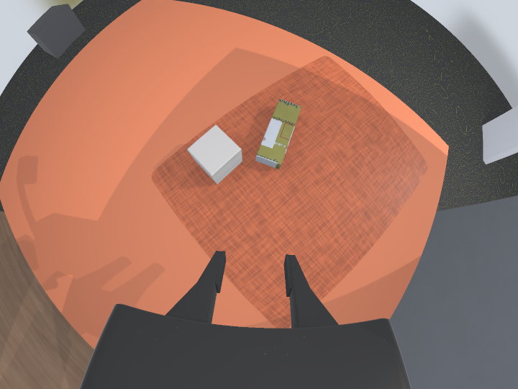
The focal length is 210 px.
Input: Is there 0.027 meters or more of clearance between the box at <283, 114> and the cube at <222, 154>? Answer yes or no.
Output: No.
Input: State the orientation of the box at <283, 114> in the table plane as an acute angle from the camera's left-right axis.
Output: 70°.
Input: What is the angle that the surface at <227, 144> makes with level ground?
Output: 0°.
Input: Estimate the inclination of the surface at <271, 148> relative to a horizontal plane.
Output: 0°.
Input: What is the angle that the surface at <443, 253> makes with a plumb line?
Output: 0°.
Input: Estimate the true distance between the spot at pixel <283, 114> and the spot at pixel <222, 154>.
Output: 0.098 meters.
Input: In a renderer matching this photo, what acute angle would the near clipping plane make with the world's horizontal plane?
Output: 10°.
